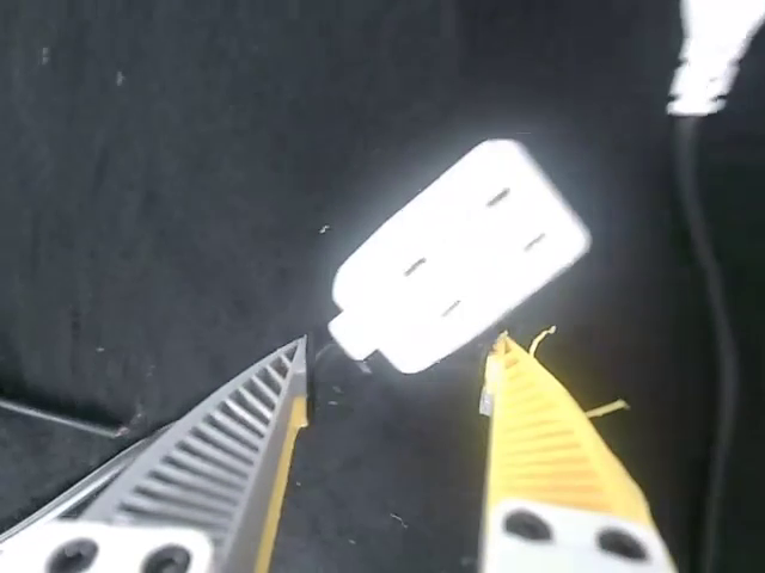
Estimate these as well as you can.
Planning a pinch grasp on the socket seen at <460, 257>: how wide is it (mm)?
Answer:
~37mm
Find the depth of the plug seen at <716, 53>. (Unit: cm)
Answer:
~12.3cm
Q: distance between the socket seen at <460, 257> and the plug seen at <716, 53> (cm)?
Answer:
~7.3cm
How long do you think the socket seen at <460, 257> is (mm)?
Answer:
~66mm
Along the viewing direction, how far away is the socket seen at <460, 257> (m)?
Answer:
~0.135m
